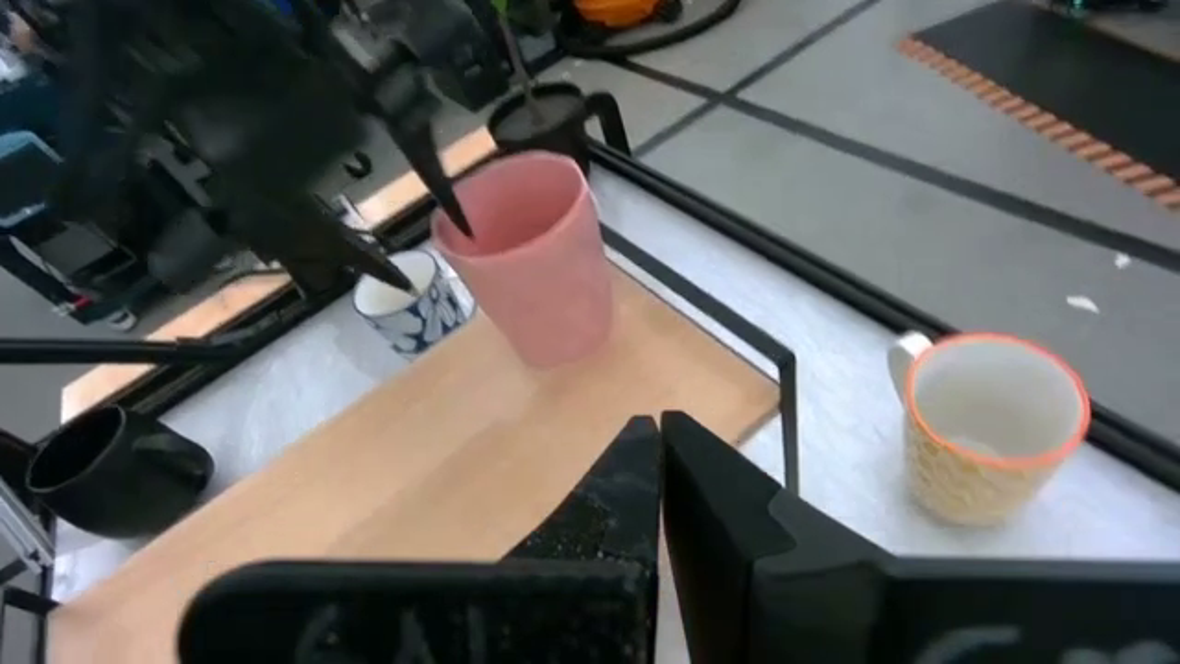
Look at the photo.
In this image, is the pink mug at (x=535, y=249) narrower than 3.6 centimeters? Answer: No
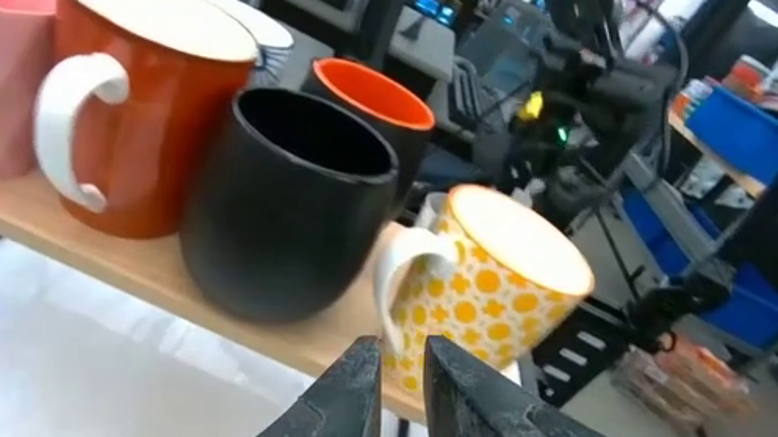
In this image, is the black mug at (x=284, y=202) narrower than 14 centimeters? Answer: Yes
